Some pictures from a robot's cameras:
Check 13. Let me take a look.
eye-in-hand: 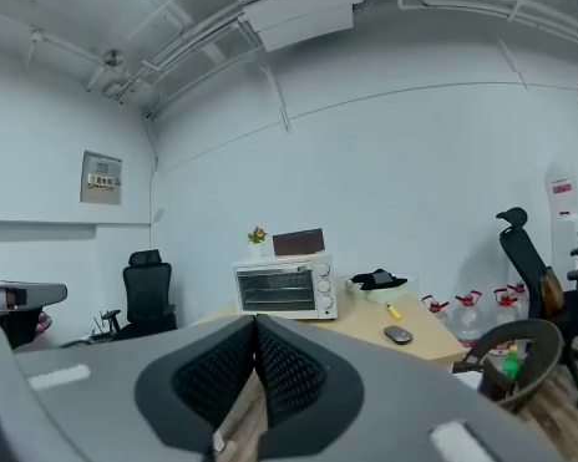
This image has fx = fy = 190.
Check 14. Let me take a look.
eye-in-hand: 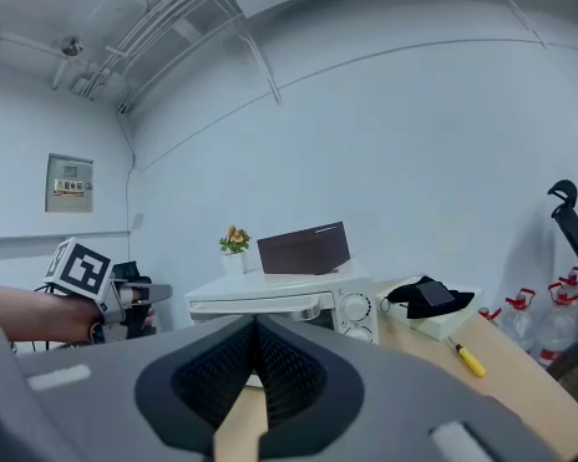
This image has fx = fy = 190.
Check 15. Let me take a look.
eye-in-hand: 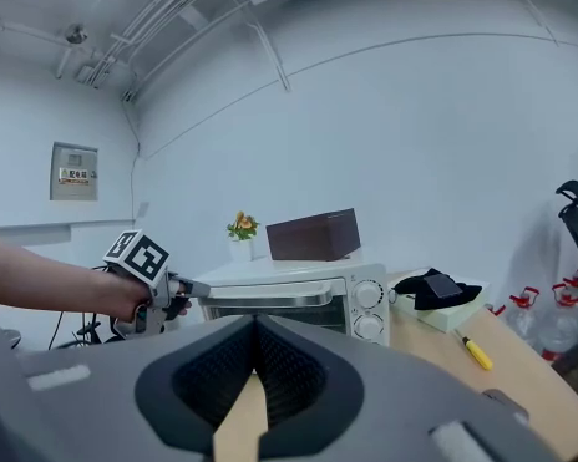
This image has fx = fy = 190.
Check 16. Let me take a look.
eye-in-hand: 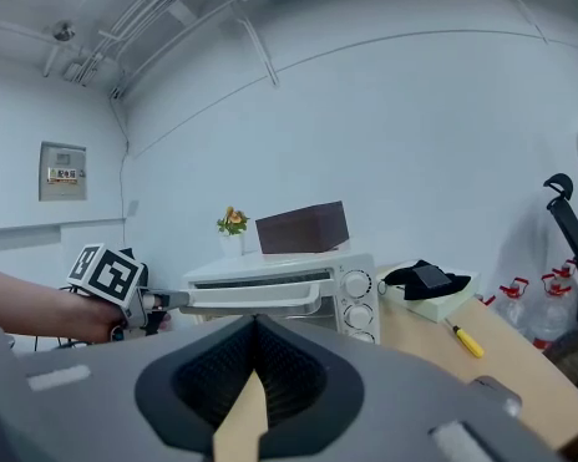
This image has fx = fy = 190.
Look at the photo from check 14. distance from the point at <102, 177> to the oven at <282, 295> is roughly 213 cm
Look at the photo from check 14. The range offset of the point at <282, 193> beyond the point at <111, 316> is 101 cm.
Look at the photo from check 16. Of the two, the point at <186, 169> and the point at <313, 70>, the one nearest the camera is the point at <313, 70>.
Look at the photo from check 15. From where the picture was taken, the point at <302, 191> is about 114 cm away.
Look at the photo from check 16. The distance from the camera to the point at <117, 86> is 123 cm.
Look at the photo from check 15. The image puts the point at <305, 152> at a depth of 111 cm.
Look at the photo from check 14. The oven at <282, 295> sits 36 cm from the camera.
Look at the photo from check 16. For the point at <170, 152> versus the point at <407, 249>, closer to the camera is the point at <407, 249>.
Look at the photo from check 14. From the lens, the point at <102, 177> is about 129 cm away.
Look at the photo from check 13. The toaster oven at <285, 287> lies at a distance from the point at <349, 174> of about 106 cm.
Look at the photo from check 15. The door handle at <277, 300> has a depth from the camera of 32 cm.
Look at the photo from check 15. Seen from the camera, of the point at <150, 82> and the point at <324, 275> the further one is the point at <150, 82>.
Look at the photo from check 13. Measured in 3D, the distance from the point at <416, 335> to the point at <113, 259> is 233 cm.
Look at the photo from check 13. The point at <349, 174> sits 143 cm from the camera.
